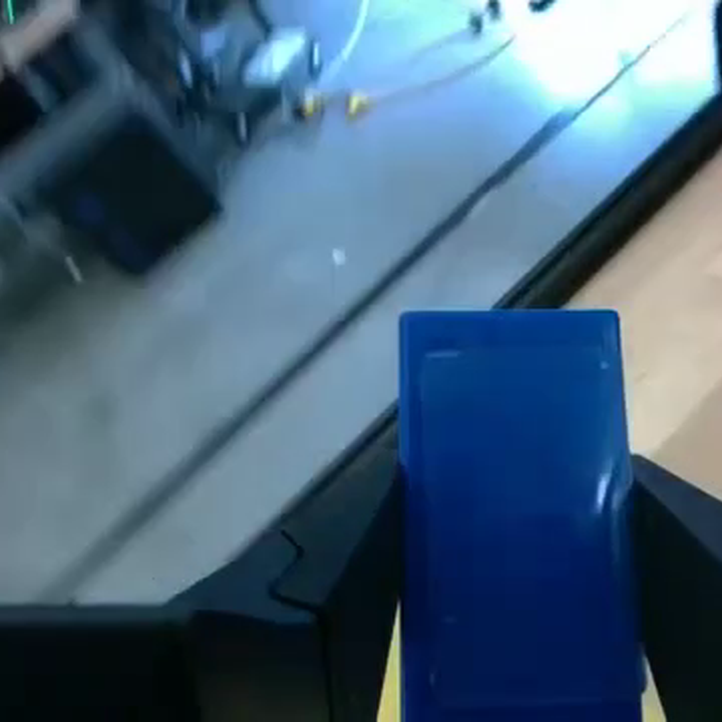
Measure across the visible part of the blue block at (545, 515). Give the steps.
Physical span ≈ 3.2 cm
Edges: (407, 518), (631, 514)
Span in the image = √((631 - 407)² + (518 - 514)²) = 224 px
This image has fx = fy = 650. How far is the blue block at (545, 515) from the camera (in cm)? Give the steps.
Depth = focal length · physical span / span in the image = 650 · 3.2 / 224 = 9.3 cm
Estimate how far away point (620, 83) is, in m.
1.972
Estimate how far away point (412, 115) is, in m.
2.437
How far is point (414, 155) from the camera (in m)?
2.254
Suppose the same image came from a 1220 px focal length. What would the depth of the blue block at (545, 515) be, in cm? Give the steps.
Depth = focal length · physical span / span in the image = 1220 · 3.2 / 224 = 17.4 cm
